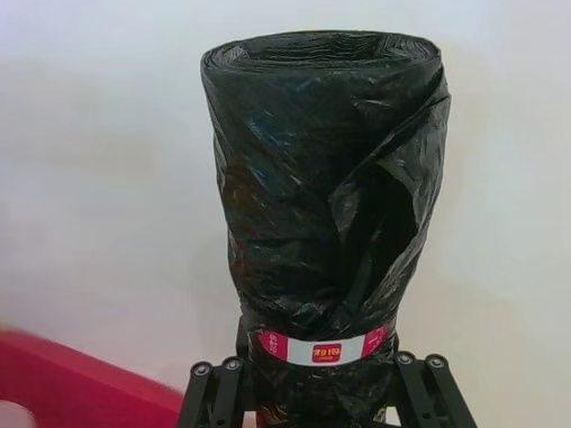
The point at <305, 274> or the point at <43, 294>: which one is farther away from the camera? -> the point at <43, 294>
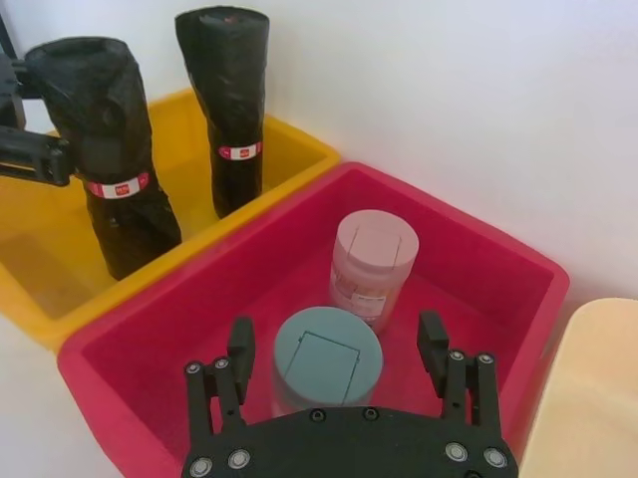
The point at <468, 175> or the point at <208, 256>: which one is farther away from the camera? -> the point at <468, 175>
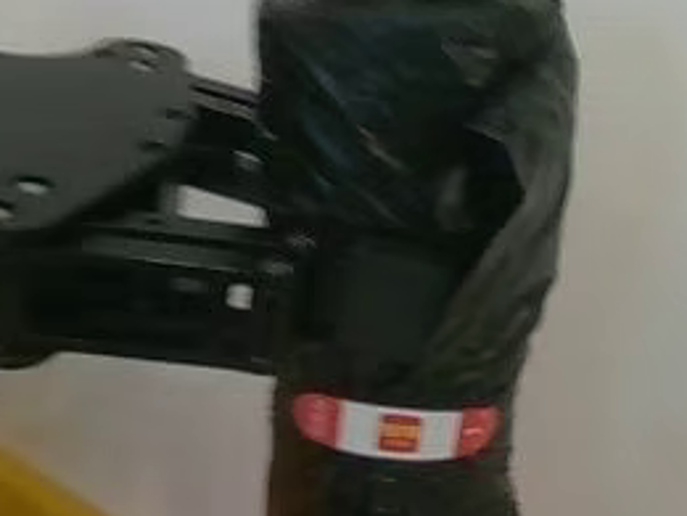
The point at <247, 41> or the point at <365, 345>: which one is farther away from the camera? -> the point at <247, 41>
